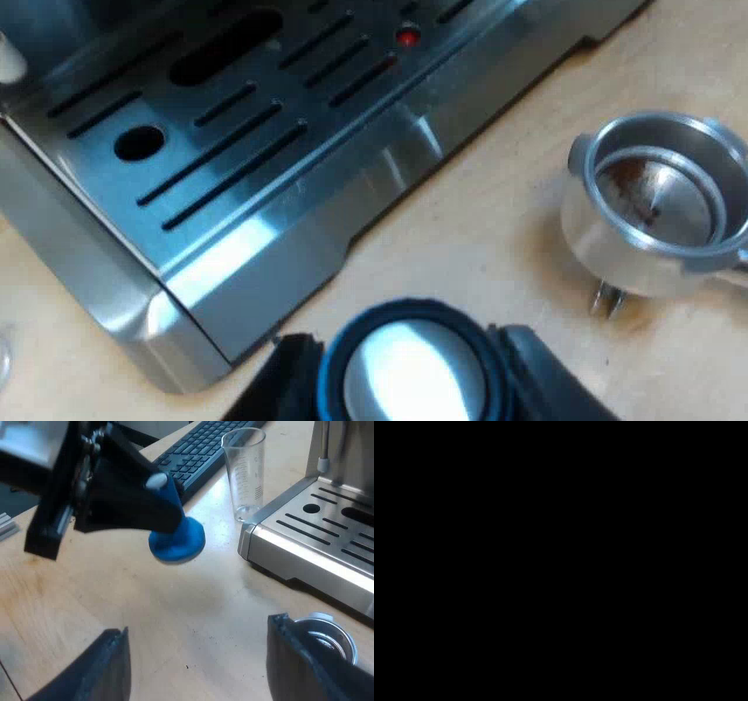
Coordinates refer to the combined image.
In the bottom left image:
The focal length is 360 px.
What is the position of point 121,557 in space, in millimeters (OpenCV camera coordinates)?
(-98, -13, 490)

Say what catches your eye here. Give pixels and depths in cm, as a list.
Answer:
- wooden table (193, 602): 41.0 cm
- dark keyboard (199, 450): 64.1 cm

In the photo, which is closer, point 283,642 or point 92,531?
point 283,642

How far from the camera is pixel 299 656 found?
0.092m

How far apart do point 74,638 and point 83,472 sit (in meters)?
0.214

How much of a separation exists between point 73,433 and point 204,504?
32.5cm

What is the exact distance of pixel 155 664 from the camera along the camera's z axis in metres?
0.359

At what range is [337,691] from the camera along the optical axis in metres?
0.072

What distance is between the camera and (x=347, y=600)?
0.339m

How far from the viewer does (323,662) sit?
8.4 centimetres

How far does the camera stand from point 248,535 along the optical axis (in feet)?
1.327

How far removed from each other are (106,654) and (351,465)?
1.293 feet

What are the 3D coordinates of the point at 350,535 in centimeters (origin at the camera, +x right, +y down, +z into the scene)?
(16.1, -3.3, 36.5)

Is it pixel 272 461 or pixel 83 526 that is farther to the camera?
pixel 272 461

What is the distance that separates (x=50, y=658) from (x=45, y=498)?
0.226 metres

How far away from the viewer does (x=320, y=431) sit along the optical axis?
40.9cm

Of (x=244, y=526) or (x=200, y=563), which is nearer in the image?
(x=244, y=526)

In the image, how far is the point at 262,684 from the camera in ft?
1.069
